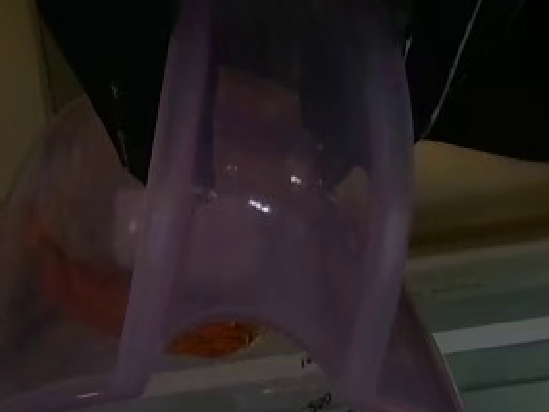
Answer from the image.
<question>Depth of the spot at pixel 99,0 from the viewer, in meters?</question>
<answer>The camera is 0.066 meters from the spot at pixel 99,0.</answer>
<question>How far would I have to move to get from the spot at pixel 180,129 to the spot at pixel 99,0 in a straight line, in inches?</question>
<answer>They're about 0.5 inches apart.</answer>
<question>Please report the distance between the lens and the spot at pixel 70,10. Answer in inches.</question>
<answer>It's roughly 2.6 inches from the lens.</answer>
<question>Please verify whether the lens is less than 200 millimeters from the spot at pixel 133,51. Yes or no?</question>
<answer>Yes.</answer>
